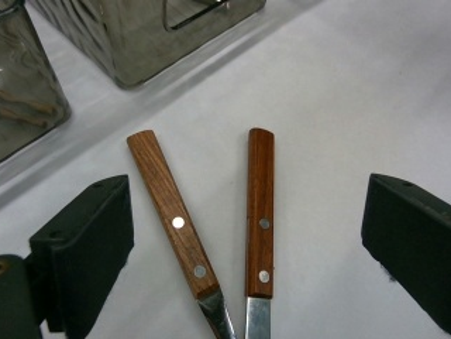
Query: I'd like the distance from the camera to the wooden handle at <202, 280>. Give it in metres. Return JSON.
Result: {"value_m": 0.145}
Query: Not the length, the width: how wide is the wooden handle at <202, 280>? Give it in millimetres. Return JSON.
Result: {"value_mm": 13}
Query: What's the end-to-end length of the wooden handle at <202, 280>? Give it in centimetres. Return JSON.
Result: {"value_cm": 9.8}
